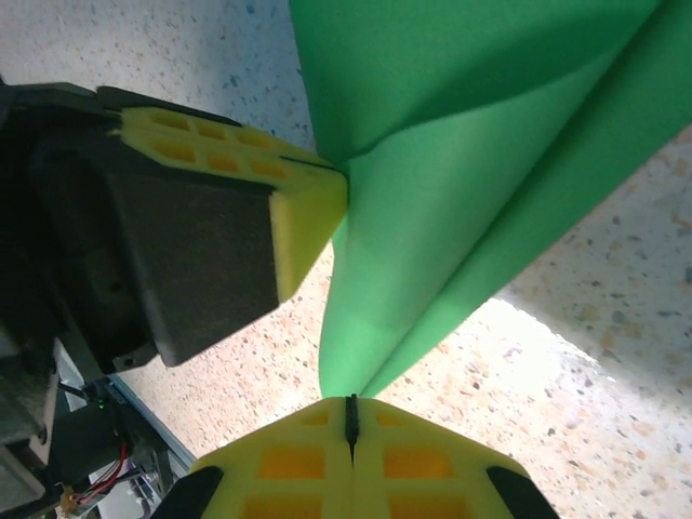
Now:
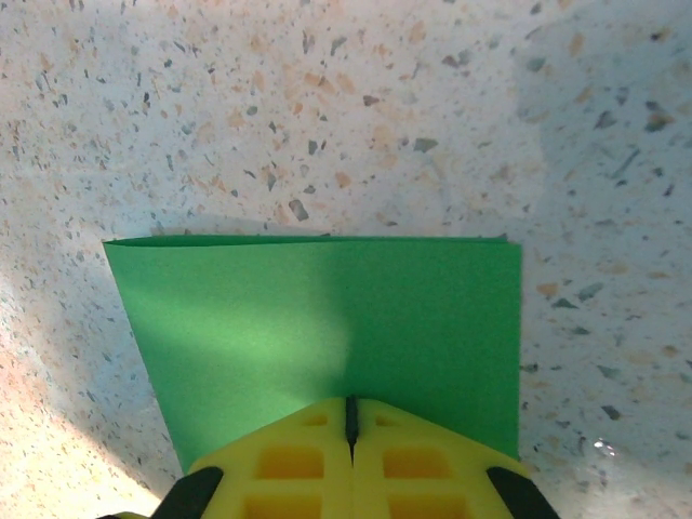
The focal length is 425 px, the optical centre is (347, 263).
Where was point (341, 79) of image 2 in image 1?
out of view
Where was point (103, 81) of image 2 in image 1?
out of view
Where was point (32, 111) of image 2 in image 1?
out of view
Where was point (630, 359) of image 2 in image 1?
out of view
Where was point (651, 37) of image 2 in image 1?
out of view
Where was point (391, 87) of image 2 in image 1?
out of view
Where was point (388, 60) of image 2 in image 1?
out of view
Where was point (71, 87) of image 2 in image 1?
out of view
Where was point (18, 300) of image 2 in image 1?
[179, 10]
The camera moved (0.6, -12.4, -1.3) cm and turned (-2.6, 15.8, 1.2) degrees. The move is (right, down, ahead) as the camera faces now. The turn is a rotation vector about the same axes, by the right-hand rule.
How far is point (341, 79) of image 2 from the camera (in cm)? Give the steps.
Same point in image 1: out of view, so can't triangulate
Estimated depth ≈ 7.1 cm
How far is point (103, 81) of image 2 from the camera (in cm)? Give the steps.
Same point in image 1: out of view, so can't triangulate
Estimated depth ≈ 9.8 cm
